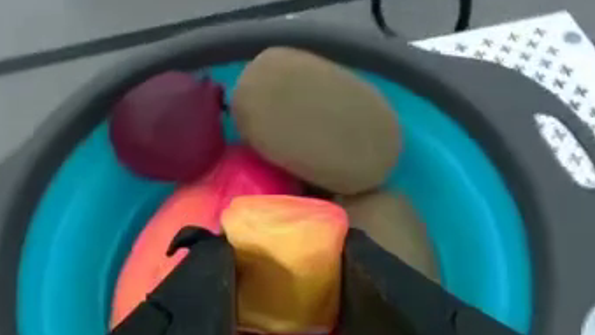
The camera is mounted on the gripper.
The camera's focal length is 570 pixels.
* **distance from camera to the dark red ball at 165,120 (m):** 0.223
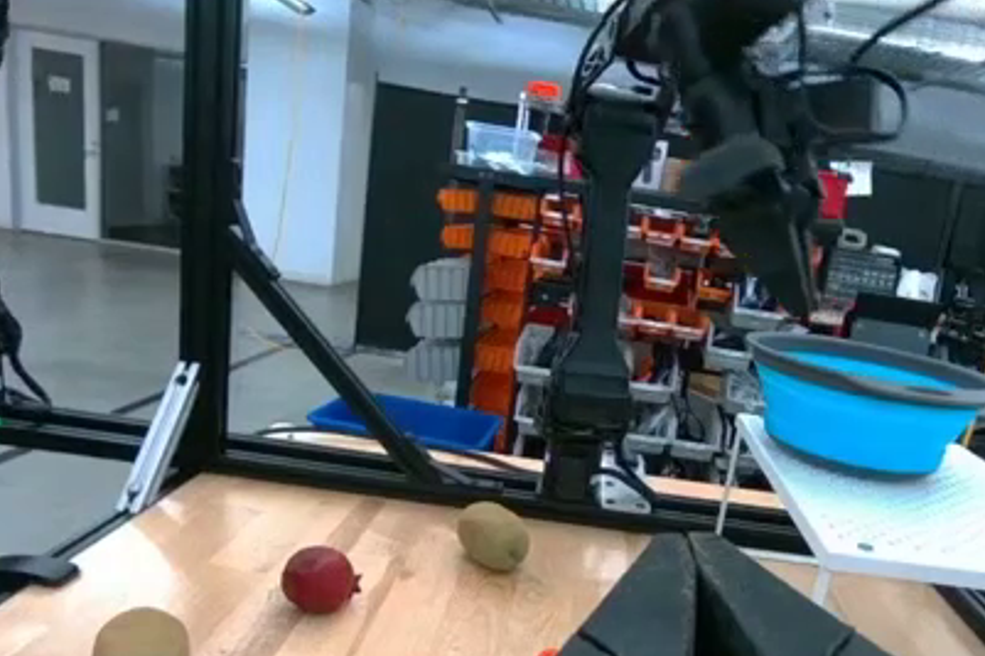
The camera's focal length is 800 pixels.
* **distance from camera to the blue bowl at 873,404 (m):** 0.550
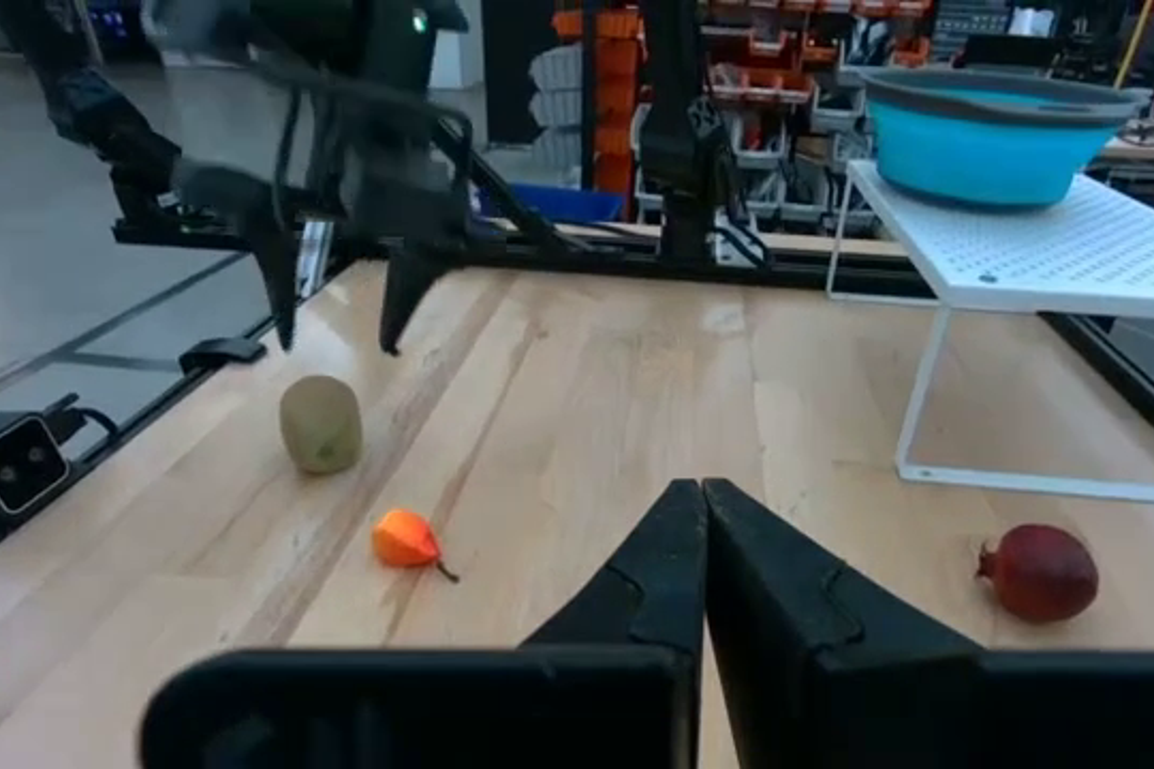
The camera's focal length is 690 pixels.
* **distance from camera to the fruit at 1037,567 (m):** 0.334
